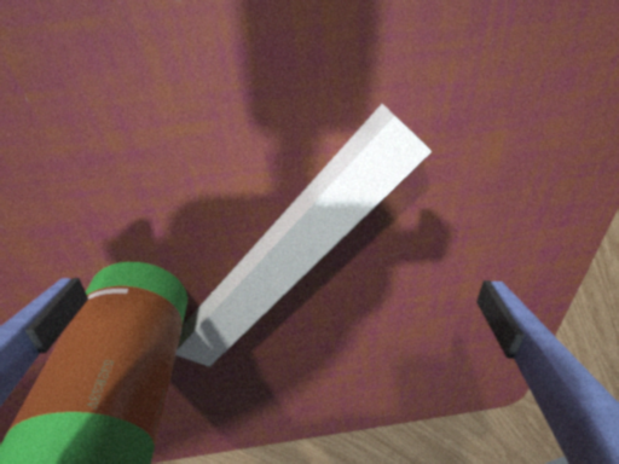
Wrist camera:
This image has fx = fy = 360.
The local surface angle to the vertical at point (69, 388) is 0 deg.
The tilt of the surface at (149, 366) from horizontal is 90 deg.
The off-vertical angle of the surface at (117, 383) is 0 deg.
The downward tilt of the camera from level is 54 deg.
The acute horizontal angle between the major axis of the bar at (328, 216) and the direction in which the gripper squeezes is 49 deg.
